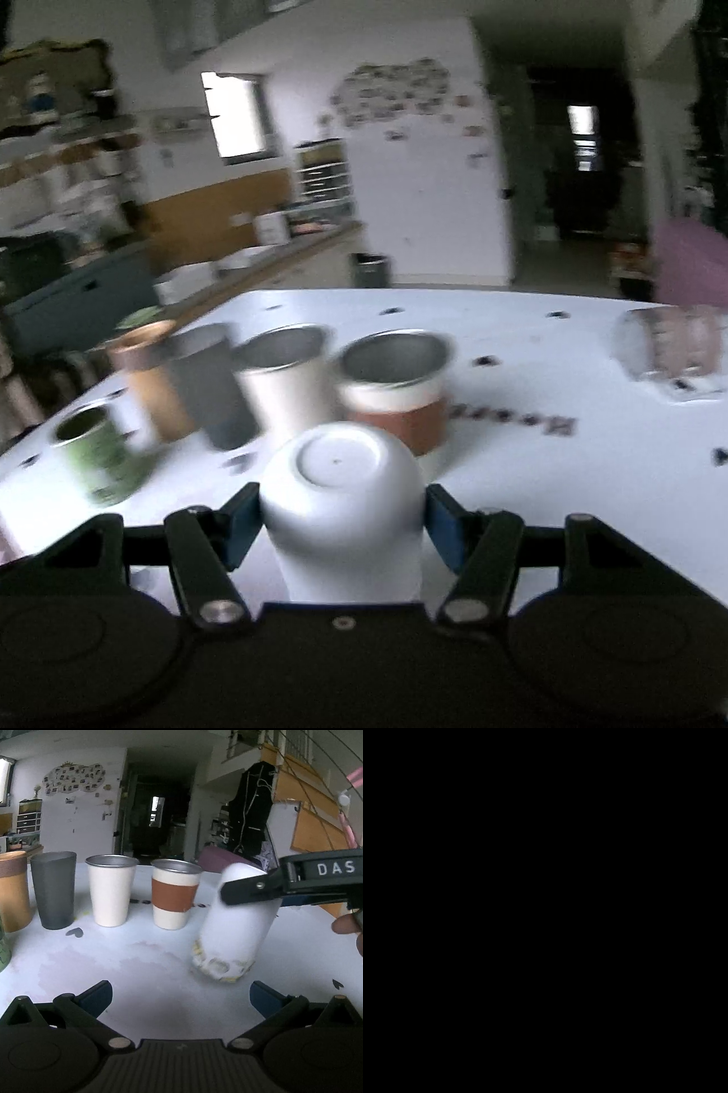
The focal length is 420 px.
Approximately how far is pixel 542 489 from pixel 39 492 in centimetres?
51.1

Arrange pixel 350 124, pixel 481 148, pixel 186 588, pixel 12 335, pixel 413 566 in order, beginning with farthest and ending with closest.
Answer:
pixel 350 124
pixel 481 148
pixel 12 335
pixel 413 566
pixel 186 588

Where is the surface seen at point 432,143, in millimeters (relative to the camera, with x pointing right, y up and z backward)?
(464, 1483, -2501)

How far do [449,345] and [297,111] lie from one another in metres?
3.227

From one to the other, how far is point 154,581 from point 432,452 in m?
0.226

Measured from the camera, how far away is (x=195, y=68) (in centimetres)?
207.8

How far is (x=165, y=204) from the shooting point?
2146mm

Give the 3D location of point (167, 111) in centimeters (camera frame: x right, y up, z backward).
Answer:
(-118.1, 158.0, -201.9)

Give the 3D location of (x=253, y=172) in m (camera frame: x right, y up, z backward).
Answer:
(-0.788, 1.410, -2.754)

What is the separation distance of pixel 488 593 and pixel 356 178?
3151 millimetres

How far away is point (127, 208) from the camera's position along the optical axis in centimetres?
190.0

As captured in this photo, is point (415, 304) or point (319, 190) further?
point (319, 190)

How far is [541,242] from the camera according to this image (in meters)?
3.673

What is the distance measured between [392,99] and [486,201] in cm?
95.9

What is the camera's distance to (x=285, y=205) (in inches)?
119.26

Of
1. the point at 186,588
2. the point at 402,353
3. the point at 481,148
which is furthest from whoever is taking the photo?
the point at 481,148

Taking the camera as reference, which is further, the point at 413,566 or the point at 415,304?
the point at 415,304

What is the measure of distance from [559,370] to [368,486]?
36.1 cm

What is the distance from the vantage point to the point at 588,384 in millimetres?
375

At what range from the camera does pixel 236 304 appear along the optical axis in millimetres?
825

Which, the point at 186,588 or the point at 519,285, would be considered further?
the point at 519,285

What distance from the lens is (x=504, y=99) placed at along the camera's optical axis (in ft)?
8.365

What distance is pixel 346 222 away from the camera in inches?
116.01
